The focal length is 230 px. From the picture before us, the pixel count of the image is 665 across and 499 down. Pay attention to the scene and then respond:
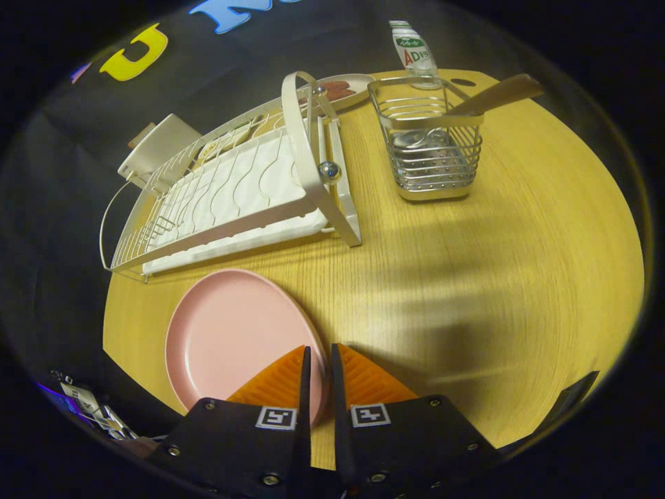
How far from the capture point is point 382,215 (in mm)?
197

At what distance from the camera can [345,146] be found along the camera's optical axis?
0.892 feet

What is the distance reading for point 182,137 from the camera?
0.433 m

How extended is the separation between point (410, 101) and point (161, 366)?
0.610 m

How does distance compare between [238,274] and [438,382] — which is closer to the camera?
[438,382]

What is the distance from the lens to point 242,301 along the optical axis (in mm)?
197

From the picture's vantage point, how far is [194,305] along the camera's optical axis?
21.2 centimetres

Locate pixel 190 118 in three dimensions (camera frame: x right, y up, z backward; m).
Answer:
(-0.462, 0.514, -0.524)

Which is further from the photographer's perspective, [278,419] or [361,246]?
[361,246]

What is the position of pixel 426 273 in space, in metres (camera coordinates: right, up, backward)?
(0.069, -0.019, -0.156)

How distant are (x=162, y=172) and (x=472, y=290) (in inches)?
22.86

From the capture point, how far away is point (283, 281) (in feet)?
0.658

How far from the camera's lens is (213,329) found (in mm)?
199

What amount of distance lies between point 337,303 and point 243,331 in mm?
96

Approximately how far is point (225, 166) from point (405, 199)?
0.321 meters

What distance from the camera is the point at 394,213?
0.193m

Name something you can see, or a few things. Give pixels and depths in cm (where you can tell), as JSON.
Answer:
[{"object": "wire basket", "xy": [431, 153]}, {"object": "white dish rack", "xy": [231, 194], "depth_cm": 29.9}, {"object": "pink plate", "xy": [231, 333], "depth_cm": 18.9}, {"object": "spoon", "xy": [493, 97]}, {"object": "small bottle", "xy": [415, 52]}]

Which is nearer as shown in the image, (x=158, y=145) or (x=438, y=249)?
(x=438, y=249)
